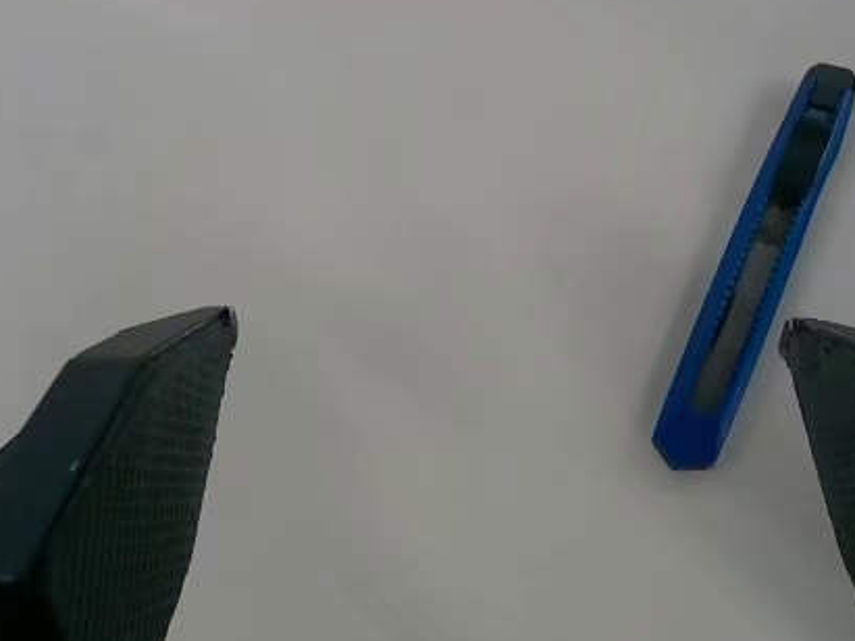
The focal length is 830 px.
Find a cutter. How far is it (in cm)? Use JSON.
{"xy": [758, 271], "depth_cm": 20.1}
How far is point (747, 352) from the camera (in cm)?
19.0
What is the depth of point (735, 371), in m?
0.189
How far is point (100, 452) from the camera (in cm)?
6.5
